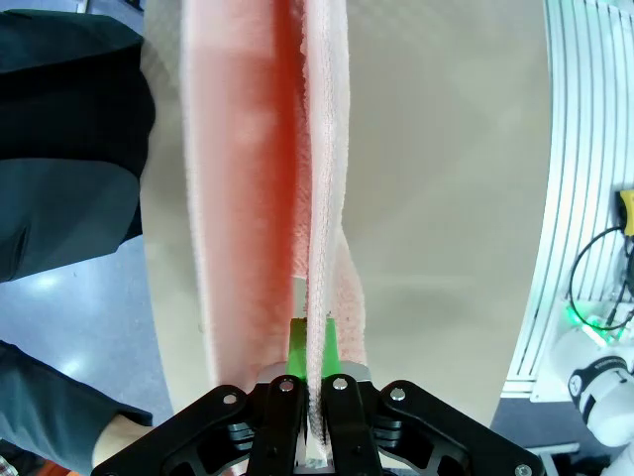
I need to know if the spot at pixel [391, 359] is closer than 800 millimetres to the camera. Yes
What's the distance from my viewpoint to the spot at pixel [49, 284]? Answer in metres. Approx. 1.829 metres
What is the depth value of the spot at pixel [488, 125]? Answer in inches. Approx. 15.9 inches
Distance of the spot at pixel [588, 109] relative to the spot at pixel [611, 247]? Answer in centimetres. Approx. 26.6 centimetres
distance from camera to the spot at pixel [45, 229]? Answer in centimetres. Approx. 37.7 centimetres
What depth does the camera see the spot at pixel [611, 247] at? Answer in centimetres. Approx. 52.8 centimetres
